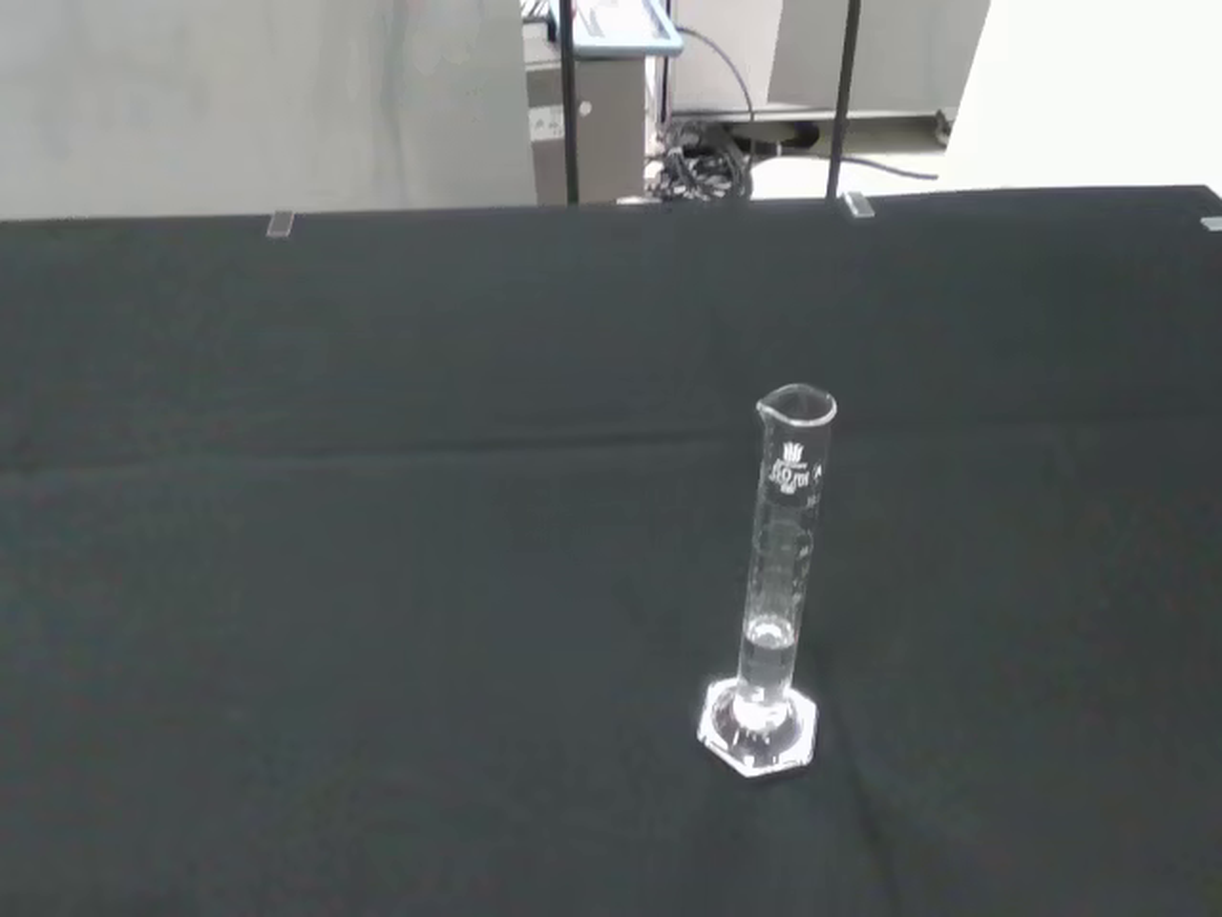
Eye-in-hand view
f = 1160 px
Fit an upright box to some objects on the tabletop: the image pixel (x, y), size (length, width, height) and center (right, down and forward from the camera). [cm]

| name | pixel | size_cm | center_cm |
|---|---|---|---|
| clear glass graduated cylinder | [797, 421] | [2.6, 2.5, 19.6] | [7.2, 5.8, 51.8] |

